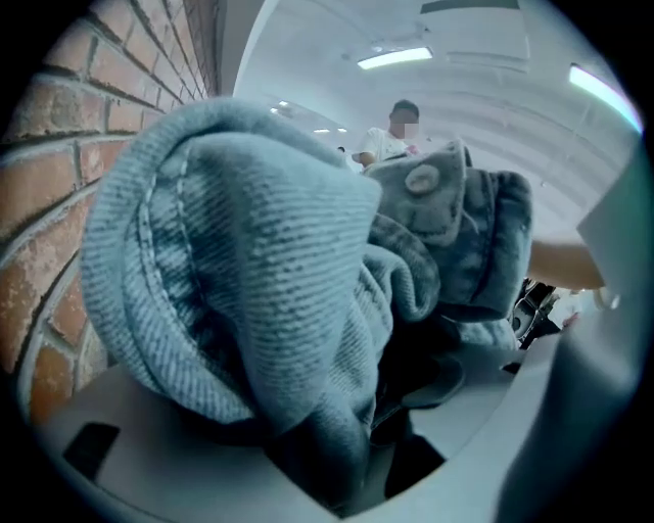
Measured from the camera, the closer of the clothes seen at column 255, row 267 and the point at column 395, row 129 is the clothes seen at column 255, row 267.
Out of the point at column 317, row 128 and the point at column 394, row 131, closest to the camera is the point at column 394, row 131.
For the point at column 369, row 146 versus the point at column 437, row 135, the deeper object is the point at column 437, row 135.
The point at column 386, row 143 appears at a camera distance of 80.0 centimetres.
The distance between the lens and the point at column 382, row 143 is 79.4 centimetres.
